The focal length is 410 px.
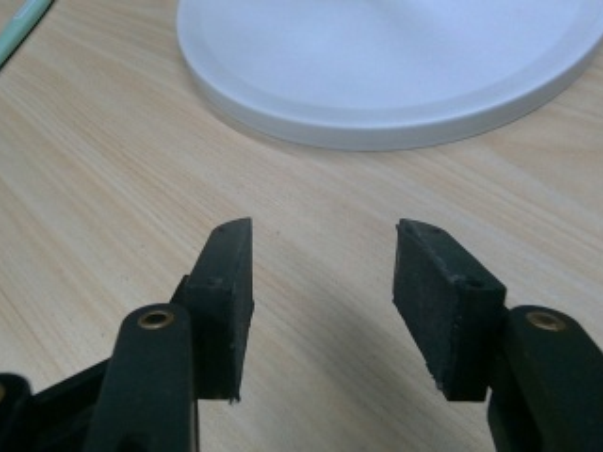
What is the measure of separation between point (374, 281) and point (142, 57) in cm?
17.4

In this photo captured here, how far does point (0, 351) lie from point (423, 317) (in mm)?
147

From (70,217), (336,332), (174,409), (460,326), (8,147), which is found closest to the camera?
(174,409)

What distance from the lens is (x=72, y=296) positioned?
5.88 inches

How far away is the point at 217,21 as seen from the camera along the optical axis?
0.670ft

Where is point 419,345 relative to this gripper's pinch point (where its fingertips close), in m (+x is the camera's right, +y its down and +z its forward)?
(0.019, 0.016, -0.027)

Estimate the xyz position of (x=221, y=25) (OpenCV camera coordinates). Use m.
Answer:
(-0.040, -0.100, 0.202)

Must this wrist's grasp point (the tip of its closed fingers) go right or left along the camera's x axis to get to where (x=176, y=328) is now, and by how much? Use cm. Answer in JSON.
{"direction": "left", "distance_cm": 2.5}

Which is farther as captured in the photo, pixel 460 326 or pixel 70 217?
pixel 70 217

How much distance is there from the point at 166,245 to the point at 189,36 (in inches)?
4.38

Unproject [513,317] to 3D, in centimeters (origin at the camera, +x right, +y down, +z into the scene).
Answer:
(3.5, 1.5, 6.8)

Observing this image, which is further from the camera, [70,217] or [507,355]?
[70,217]

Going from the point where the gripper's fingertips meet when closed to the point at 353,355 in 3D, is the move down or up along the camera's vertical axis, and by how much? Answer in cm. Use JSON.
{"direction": "down", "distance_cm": 3.1}

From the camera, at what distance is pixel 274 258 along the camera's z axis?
0.146 meters

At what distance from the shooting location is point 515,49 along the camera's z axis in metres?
0.164

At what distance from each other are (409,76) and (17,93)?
20.5cm

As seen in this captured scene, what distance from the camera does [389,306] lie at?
0.433 feet

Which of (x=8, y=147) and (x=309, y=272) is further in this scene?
(x=8, y=147)

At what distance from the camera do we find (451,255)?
0.080 meters

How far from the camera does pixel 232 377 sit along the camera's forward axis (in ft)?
0.234

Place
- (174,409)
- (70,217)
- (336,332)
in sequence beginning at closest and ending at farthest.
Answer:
(174,409), (336,332), (70,217)

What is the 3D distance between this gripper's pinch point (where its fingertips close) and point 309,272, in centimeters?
3.0

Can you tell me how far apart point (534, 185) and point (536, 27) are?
7.2cm

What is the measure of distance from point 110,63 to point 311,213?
5.96 inches

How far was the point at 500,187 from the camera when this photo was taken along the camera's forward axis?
14.8 centimetres

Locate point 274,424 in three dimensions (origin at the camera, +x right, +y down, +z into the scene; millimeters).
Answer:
(-8, 58, 119)

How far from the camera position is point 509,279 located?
5.17 inches
